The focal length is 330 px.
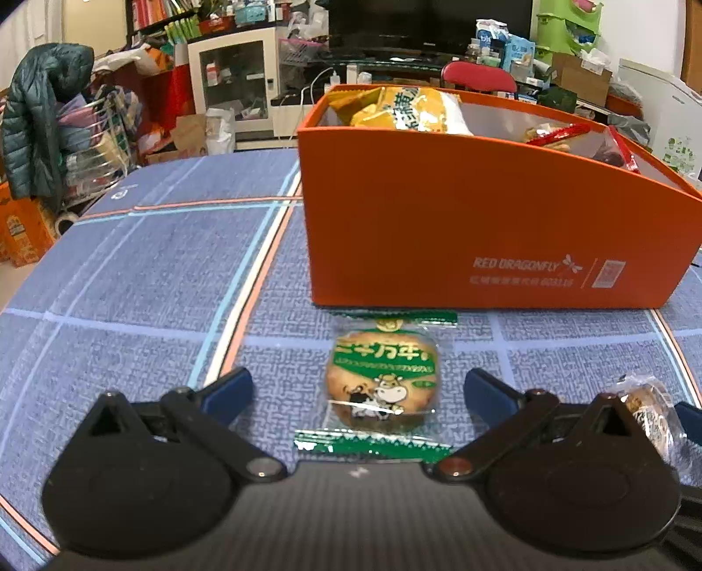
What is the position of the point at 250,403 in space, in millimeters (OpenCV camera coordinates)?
(-53, 53, 144)

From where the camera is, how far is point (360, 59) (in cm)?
120.9

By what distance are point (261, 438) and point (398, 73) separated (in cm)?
155.3

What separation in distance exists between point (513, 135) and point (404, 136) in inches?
8.15

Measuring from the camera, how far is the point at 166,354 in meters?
0.161

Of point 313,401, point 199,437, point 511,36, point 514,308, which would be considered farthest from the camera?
point 511,36

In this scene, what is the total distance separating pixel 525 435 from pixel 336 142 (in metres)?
0.122

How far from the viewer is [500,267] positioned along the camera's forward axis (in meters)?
0.164

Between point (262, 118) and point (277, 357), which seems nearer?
point (277, 357)

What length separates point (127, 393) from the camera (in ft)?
0.459

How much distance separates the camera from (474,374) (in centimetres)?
12.7

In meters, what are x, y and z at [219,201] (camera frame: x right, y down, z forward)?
(-0.142, -0.090, 0.295)

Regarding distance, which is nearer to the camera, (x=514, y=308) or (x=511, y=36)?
(x=514, y=308)

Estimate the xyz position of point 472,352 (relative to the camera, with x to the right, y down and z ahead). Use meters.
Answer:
(0.059, 0.033, 0.167)

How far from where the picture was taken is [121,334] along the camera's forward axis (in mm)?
170

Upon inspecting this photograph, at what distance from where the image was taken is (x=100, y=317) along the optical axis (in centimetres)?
17.9

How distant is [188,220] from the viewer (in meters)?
0.268

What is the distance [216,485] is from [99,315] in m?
0.208

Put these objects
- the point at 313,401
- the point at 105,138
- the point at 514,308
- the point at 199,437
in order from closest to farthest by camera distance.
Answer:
the point at 199,437, the point at 313,401, the point at 514,308, the point at 105,138

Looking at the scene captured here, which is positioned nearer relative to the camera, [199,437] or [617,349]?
[199,437]

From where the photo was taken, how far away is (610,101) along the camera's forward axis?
1.078 m

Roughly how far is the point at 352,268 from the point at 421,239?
3.9 cm

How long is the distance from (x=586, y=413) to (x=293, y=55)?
1620mm
